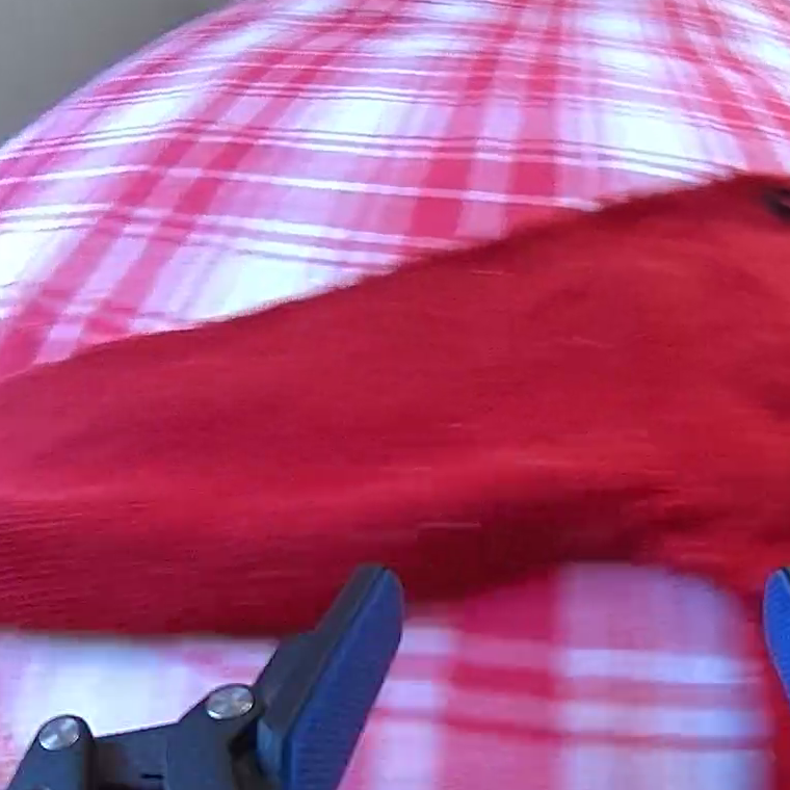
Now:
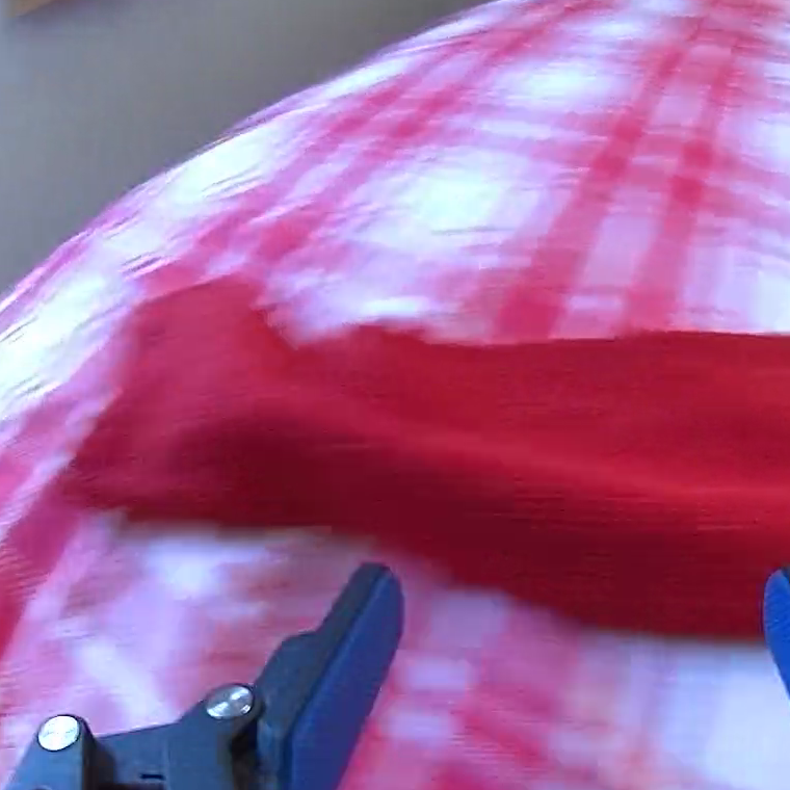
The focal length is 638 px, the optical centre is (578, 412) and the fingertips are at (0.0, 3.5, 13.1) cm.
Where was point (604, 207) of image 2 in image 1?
[120, 229]
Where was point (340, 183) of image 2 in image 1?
out of view
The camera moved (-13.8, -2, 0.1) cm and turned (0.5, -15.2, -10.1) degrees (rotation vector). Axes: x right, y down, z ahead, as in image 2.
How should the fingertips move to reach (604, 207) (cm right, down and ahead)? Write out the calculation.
Match in image 1: (120, 229)
Lens distortion: too large to triangulate
Depth by eye: about 27.2 cm
Right of the camera: about 1.2 cm
Down from the camera: about -9.1 cm
From the fingertips = (right, down, depth) - fingertips = (1.2, -9.1, 27.2) - (0.0, 3.5, 13.1) = (1.2, -12.6, 14.1) cm
Would closing now pinch that exact spot? no
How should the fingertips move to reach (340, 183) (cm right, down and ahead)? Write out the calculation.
Match in image 1: out of view, so can't triangulate
Depth by eye: about 28.0 cm
Right of the camera: about -11.5 cm
Down from the camera: about -11.1 cm
From the fingertips = (right, down, depth) - fingertips = (-11.5, -11.1, 28.0) - (0.0, 3.5, 13.1) = (-11.5, -14.6, 14.9) cm
Would closing now pinch that exact spot? no
